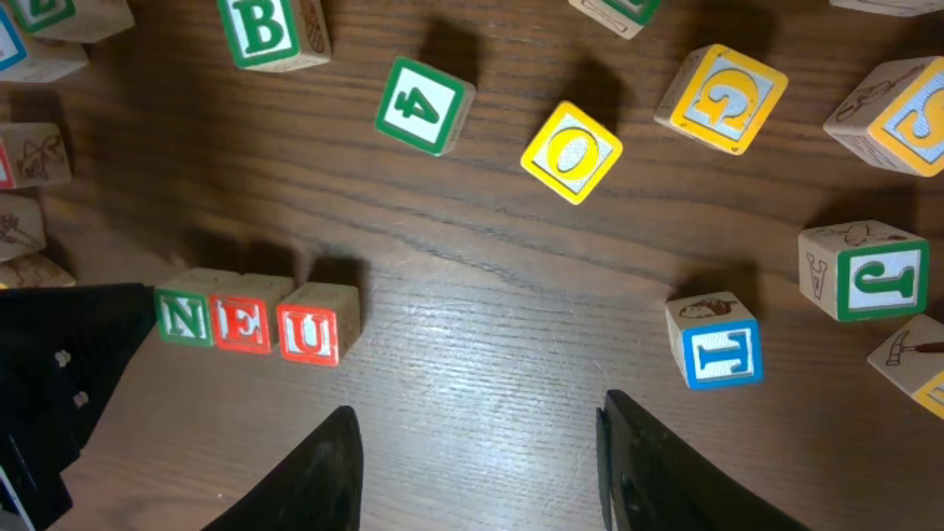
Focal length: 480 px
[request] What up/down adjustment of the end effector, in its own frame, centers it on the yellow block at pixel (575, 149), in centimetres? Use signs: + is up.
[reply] +3.5
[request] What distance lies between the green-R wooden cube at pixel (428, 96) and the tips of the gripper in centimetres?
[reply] 13.5
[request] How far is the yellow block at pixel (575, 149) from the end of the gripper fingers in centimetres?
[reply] 12.5
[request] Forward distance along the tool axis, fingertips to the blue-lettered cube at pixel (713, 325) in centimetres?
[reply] 9.7
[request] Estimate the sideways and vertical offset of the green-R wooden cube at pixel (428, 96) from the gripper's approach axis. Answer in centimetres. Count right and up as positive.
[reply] (-1.6, +5.3)
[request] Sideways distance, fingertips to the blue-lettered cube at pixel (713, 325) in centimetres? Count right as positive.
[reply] +10.0
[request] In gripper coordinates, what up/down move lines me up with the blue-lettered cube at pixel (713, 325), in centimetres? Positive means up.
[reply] -3.3
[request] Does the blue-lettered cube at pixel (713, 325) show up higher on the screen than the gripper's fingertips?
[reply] yes
